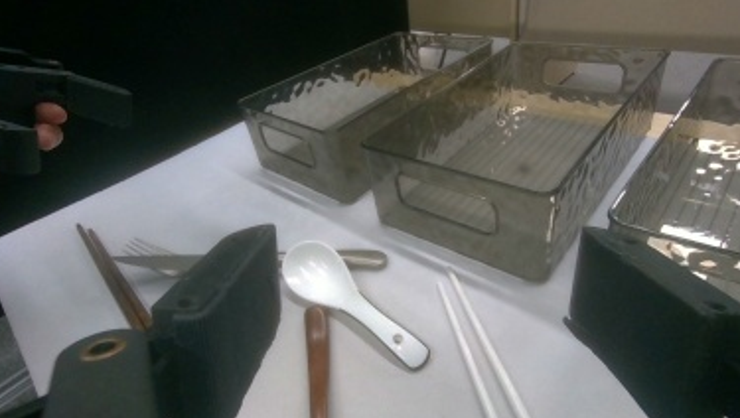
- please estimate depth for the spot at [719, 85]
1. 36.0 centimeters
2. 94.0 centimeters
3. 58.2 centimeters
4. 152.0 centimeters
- 1
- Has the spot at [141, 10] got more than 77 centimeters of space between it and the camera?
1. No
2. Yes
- 1
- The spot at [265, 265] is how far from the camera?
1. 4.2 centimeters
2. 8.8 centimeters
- 2
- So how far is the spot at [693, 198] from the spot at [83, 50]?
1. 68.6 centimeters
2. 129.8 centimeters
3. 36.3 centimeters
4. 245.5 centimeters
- 1
